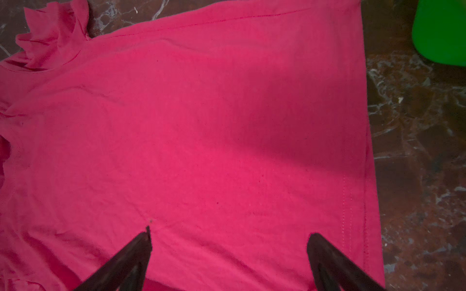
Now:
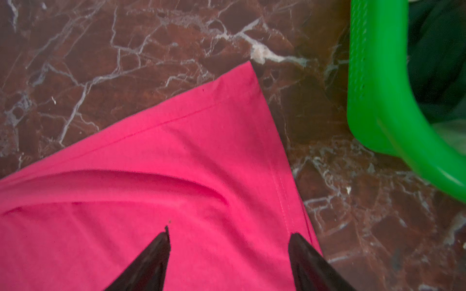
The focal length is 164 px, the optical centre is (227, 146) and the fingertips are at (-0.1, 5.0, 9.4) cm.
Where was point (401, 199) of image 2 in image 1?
[452, 111]
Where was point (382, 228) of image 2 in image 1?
[428, 135]
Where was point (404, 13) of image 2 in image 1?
out of view
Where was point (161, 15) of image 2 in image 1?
out of view
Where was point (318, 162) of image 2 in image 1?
[374, 73]
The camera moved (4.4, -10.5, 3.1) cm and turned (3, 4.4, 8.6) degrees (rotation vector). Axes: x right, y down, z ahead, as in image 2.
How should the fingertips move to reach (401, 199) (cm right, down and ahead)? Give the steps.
Match in image 1: (452, 111)
Lens distortion: small
With the camera's turn undone = (452, 111) rotated by (-3, -4.4, -8.6) degrees = (410, 94)
Disparity in y = 94 - 199 = -105 px
Pixels from centre = 94 - 146 = -52 px
Depth = (focal length × move down - pixels from centre × move ahead) / disparity = (164 × (-10.5) - (-52) × 3.1) / (-105) = (-1722 - (-161.2)) / (-105) = -1560.8 / (-105) = 14.9 cm
Right of the camera ≈ 15.9 cm
Down from the camera ≈ 4.5 cm
From the fingertips = (right, down, depth) - fingertips = (15.9, 4.5, 14.9) - (-0.1, 5.0, 9.4) = (16.0, -0.5, 5.5) cm
Between the fingers? no
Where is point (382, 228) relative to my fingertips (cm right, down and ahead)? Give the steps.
Match in image 1: (428, 135)
Lens distortion: small
With the camera's turn undone = (428, 135) rotated by (-3, -4.4, -8.6) degrees = (395, 118)
Disparity in y = 118 - 228 = -110 px
Pixels from centre = 118 - 146 = -28 px
Depth = (focal length × move down - pixels from centre × move ahead) / disparity = (164 × (-10.5) - (-28) × 3.1) / (-110) = (-1722 - (-86.8)) / (-110) = -1635.2 / (-110) = 14.9 cm
Right of the camera ≈ 14.2 cm
Down from the camera ≈ 7.0 cm
From the fingertips = (right, down, depth) - fingertips = (14.2, 7.0, 14.9) - (-0.1, 5.0, 9.4) = (14.3, 2.0, 5.5) cm
Between the fingers? no
